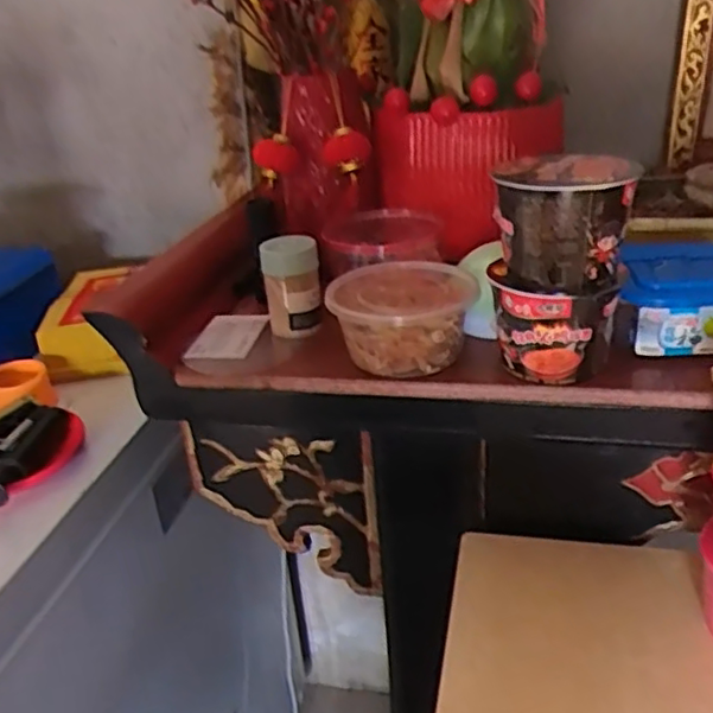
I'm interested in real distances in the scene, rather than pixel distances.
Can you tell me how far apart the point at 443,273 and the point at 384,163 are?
0.165m

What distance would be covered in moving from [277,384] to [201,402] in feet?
0.252

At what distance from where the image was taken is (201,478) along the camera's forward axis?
28.26 inches

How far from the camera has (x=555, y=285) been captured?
1.684 feet

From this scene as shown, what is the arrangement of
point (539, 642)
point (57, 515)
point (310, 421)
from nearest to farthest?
point (539, 642), point (310, 421), point (57, 515)

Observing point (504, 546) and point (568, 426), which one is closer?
point (568, 426)

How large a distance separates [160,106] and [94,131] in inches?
4.54

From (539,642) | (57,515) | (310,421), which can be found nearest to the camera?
(539,642)

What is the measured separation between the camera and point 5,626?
63.2 cm

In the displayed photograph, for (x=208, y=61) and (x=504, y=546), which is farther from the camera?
(x=208, y=61)

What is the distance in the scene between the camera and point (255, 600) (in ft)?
4.830

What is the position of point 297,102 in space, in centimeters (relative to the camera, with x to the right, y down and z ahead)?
(-5.8, -24.8, 72.5)

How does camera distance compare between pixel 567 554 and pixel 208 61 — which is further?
pixel 208 61

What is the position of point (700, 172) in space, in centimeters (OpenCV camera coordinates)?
(36.6, -19.5, 78.8)

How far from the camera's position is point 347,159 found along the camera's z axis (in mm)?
700

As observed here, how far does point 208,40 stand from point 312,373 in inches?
24.99

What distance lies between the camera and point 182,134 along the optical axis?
117.5cm

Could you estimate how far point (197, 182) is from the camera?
3.830 feet

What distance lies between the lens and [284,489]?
69.8 cm

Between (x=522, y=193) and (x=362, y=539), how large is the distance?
0.367 m

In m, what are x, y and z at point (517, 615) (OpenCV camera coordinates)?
(0.124, 0.198, 0.570)

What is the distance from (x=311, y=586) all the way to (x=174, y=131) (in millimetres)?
828

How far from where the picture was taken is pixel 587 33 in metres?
0.914
